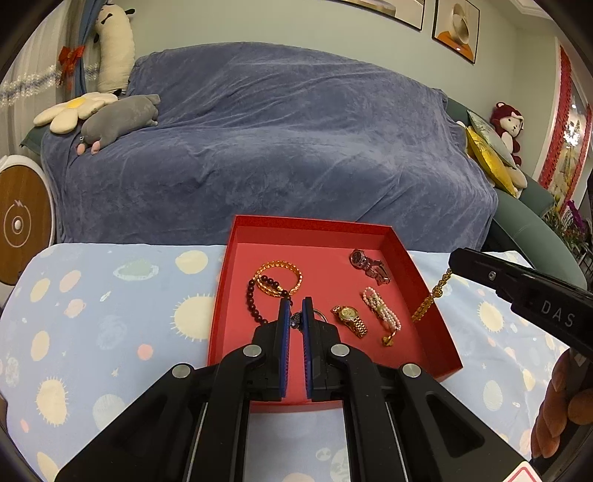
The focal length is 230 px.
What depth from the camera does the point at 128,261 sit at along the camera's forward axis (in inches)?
10.76

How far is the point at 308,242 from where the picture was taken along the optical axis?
34.8cm

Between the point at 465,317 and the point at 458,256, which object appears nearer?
the point at 458,256

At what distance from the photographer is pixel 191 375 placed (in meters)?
0.061

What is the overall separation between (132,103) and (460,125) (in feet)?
6.320

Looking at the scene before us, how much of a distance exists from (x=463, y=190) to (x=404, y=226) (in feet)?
1.291

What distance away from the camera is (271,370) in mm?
71

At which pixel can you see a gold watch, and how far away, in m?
(351, 319), 0.245 m

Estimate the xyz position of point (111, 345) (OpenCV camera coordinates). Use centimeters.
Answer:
(-20.9, 10.7, 17.6)

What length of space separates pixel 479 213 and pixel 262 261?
1.121m

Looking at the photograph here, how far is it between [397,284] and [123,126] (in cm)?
113.0

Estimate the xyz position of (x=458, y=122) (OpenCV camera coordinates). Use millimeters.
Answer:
(1130, -892, 1134)

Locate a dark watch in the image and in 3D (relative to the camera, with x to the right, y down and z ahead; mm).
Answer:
(368, 265), at (104, 24, 325)

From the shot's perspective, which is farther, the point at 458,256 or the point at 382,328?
the point at 382,328

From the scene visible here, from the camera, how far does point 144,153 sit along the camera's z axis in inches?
24.55

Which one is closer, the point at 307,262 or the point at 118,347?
the point at 118,347

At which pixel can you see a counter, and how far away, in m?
(111,326), 0.193 m

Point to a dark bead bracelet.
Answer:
(251, 303)

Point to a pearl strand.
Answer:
[381, 313]

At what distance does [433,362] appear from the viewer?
0.212 metres

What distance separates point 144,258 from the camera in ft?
0.927

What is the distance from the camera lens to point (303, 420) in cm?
16.7

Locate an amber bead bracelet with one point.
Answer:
(280, 276)
